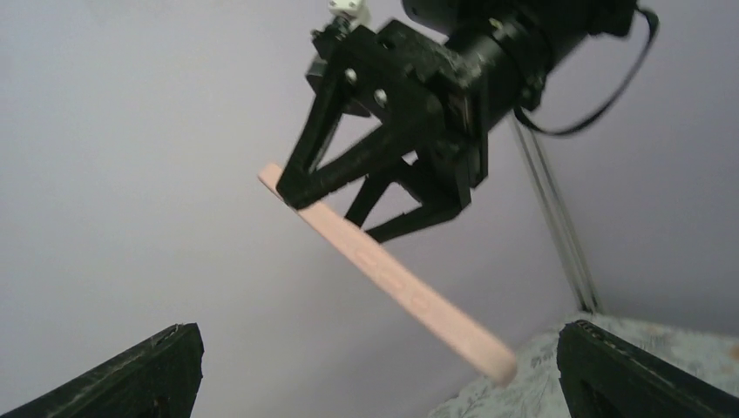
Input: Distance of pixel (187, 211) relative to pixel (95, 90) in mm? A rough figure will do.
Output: 183 mm.
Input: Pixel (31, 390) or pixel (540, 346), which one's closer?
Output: Pixel (31, 390).
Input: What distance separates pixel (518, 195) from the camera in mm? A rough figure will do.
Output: 691 mm.
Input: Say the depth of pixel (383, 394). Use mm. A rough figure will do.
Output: 562 mm.
